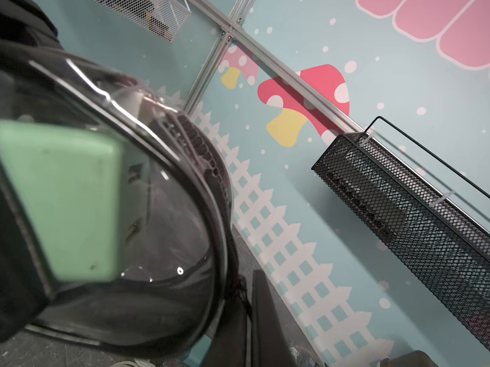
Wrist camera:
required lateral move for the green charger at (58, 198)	left
